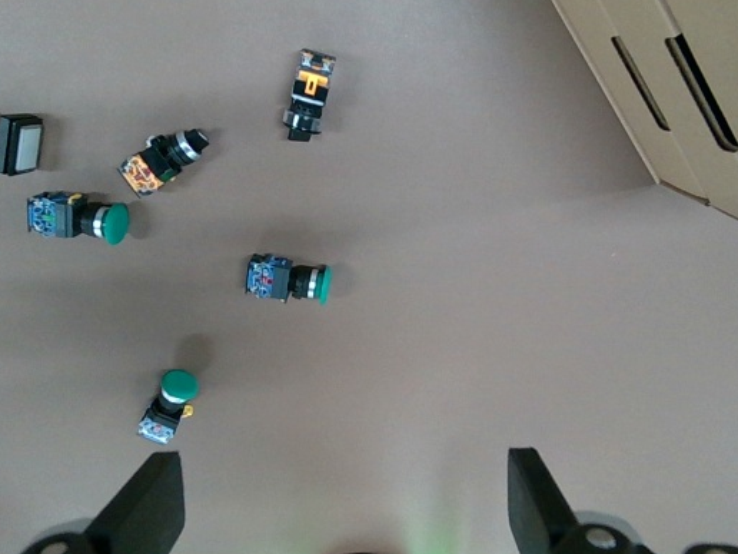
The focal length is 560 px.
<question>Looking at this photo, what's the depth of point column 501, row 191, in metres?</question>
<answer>0.530 m</answer>
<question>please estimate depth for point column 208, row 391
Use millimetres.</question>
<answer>606 mm</answer>
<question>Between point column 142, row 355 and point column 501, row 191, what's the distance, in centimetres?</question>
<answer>40.4 cm</answer>
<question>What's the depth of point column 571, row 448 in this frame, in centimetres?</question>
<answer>65.4 cm</answer>
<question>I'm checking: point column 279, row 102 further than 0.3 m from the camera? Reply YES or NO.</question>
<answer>YES</answer>
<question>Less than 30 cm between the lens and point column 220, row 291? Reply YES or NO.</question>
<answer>NO</answer>
